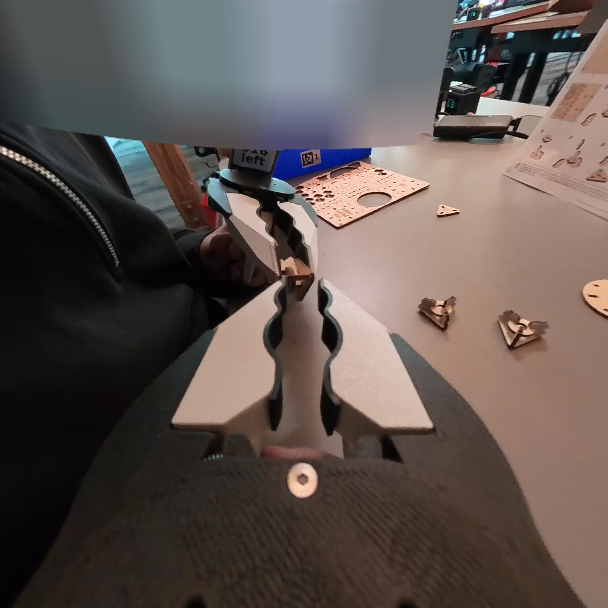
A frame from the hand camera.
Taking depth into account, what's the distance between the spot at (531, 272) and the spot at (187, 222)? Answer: Looks like 211.3 centimeters.
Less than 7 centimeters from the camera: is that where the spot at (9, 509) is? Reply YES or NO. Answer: NO
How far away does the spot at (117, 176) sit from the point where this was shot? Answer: I'd say 25.7 centimeters.
